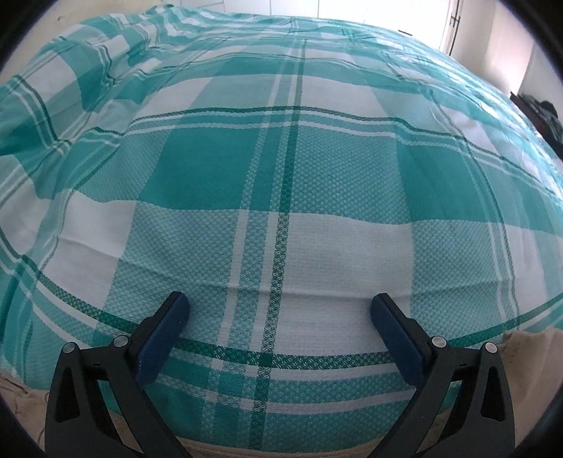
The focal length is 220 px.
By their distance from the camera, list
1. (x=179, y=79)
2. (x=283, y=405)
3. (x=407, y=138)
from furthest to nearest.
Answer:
(x=179, y=79)
(x=407, y=138)
(x=283, y=405)

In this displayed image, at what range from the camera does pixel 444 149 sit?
0.137 meters

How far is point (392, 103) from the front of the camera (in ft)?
0.552

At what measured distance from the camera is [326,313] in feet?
0.289

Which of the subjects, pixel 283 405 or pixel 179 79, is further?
pixel 179 79

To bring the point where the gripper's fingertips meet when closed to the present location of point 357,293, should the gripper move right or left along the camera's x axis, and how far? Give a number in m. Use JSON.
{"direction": "right", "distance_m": 0.036}

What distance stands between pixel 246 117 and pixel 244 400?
0.179m

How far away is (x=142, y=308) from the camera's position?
0.284 ft

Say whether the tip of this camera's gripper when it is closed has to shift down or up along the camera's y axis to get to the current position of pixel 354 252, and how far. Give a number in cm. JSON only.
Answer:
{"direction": "up", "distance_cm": 2.5}

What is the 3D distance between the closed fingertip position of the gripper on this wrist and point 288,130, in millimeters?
107

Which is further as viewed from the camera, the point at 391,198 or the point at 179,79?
the point at 179,79

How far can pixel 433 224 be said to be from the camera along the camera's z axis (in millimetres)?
105

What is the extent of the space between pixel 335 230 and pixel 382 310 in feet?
0.149

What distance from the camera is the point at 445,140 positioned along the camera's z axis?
145 millimetres

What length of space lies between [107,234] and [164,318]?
7.7 centimetres

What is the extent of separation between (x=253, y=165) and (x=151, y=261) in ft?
0.265

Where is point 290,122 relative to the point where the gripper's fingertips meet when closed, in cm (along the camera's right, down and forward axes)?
(0.9, -11.6, 1.4)

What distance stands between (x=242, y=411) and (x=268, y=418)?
12 millimetres

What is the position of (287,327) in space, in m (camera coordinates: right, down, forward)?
(0.004, 0.040, 0.086)

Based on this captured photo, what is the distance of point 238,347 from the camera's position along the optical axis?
0.274 feet

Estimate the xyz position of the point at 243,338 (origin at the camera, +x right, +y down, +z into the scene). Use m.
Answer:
(-0.015, 0.045, 0.085)

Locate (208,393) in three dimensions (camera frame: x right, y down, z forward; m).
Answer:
(-0.031, 0.071, 0.074)

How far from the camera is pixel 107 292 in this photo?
8.8cm

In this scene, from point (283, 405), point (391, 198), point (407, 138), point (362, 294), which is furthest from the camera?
point (407, 138)

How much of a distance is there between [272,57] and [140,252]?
0.290m

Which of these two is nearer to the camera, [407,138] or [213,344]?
[213,344]

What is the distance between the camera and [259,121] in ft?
0.478
